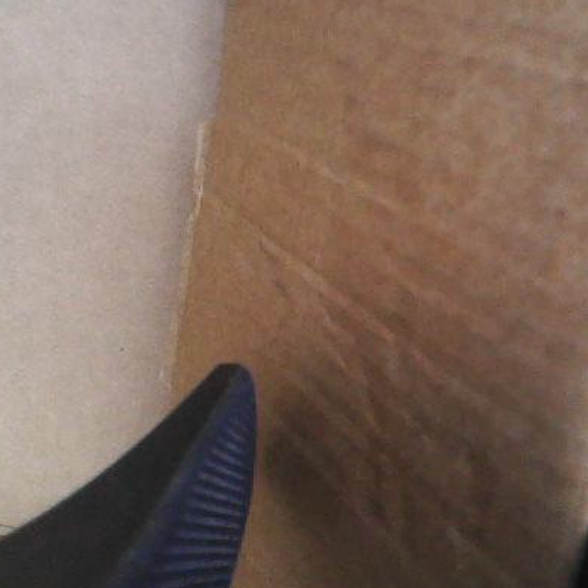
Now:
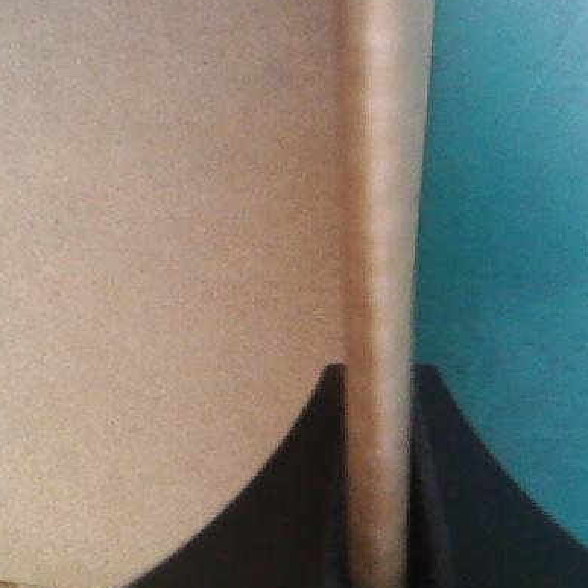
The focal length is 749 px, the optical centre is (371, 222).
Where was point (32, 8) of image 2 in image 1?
out of view
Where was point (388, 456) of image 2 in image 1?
moved
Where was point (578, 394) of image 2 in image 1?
hidden
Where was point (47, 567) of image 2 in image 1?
out of view
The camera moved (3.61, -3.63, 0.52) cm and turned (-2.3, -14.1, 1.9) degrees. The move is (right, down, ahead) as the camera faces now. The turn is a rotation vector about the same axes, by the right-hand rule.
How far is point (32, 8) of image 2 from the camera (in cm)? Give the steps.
In image 1: out of view, so can't triangulate
Estimated depth ≈ 16.0 cm
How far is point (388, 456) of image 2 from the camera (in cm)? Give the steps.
In image 1: it moved, so can't triangulate
Estimated depth ≈ 9.2 cm
